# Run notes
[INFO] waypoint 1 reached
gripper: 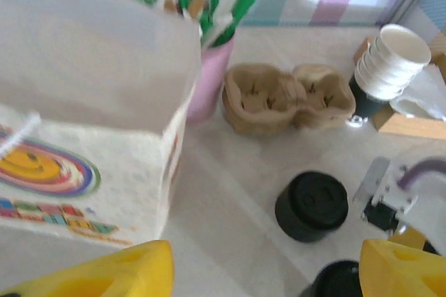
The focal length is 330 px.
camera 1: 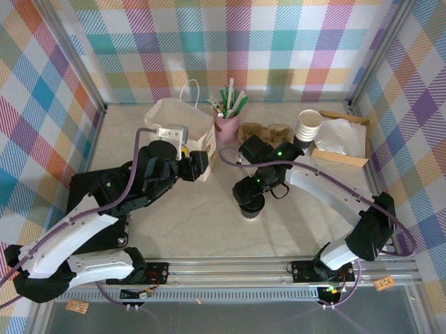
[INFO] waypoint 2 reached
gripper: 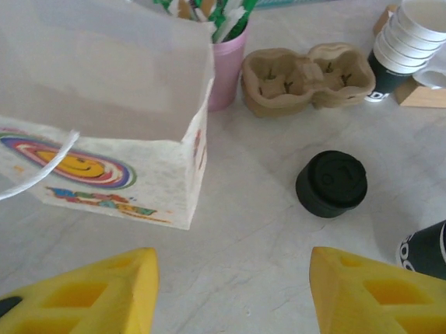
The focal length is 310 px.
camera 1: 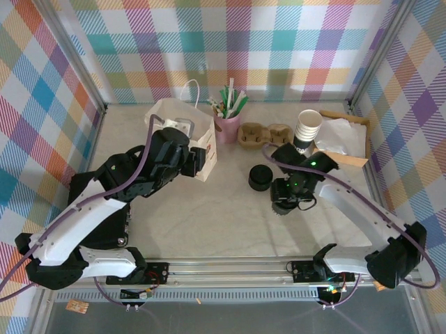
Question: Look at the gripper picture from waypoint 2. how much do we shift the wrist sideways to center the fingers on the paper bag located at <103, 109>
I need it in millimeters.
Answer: left 169

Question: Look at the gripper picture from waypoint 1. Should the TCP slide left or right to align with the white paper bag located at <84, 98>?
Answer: left

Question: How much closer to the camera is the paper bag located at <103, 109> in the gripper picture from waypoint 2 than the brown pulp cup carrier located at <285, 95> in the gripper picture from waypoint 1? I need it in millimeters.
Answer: 112

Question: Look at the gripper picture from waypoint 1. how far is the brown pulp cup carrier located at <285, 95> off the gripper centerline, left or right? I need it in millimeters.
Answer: right 35

